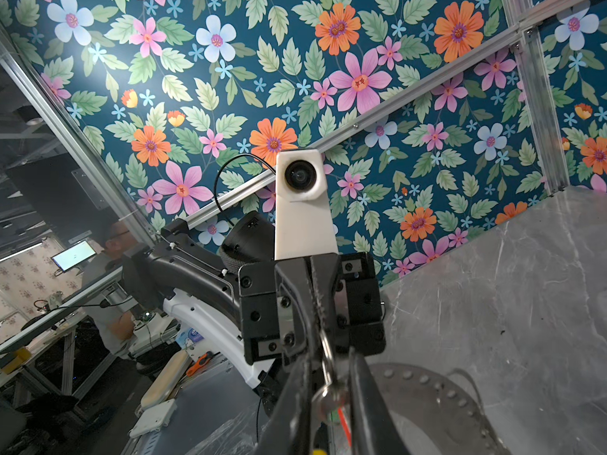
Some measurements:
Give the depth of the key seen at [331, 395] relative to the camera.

3.0 inches

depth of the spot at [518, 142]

25.2 inches

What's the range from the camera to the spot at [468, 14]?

21.9 inches

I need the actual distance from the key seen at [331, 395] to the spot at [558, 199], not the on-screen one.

32.0 inches

